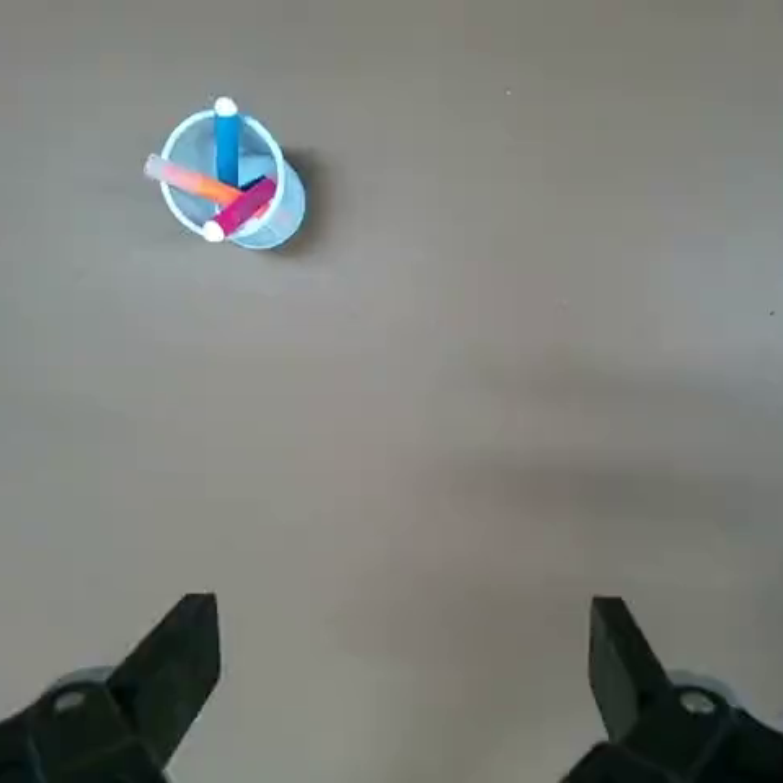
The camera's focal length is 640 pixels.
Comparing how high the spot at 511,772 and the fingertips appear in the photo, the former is lower.
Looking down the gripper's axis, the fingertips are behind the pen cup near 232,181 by 0.361 metres.
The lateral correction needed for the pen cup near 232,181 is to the left.
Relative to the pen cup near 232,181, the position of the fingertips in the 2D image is lower.
